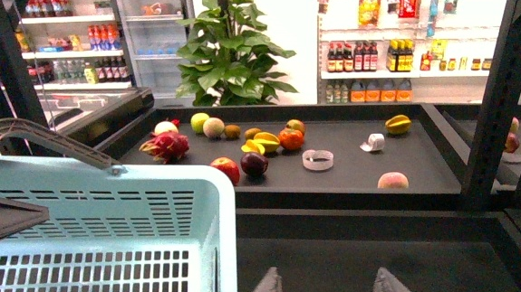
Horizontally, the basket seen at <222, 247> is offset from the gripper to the left.
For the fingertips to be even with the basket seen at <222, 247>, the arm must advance nine inches.
